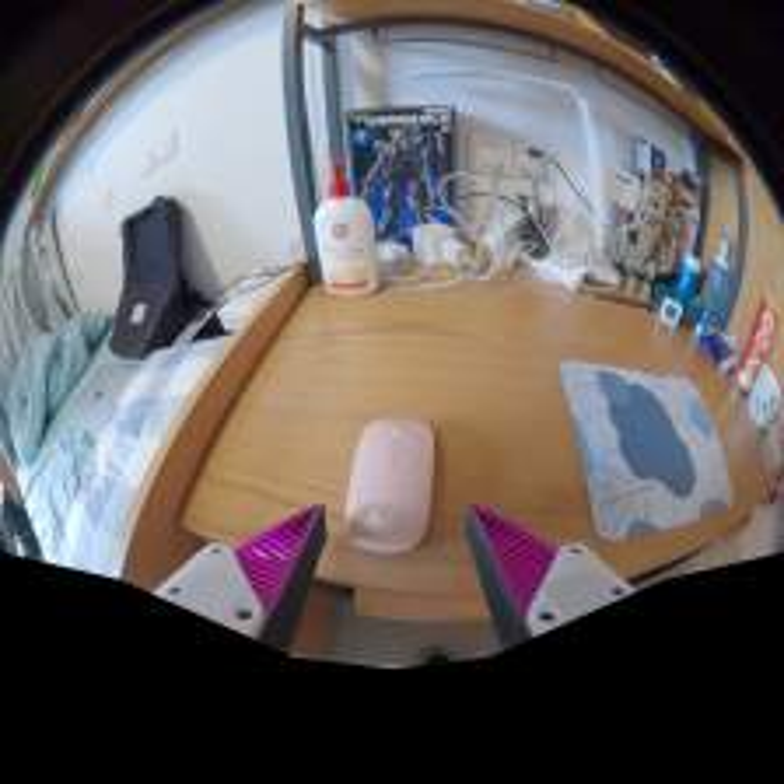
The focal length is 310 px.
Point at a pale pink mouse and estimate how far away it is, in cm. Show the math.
Location: (390, 484)
Opposite edges: (351, 486), (432, 486)
Size in pixels = 432 - 351 = 81 px
Actual size ≈ 5.8 cm
Depth = focal length · actual size / size in pixels = 310 · 5.8 / 81 = 22.2 cm
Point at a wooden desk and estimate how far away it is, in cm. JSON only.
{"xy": [456, 369], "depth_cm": 32.3}
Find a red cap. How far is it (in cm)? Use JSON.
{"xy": [337, 187], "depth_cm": 33.1}
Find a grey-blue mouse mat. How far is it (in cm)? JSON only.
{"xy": [649, 439], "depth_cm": 23.3}
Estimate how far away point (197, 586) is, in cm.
6.6
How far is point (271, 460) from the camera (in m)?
0.258
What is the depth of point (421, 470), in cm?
22.0
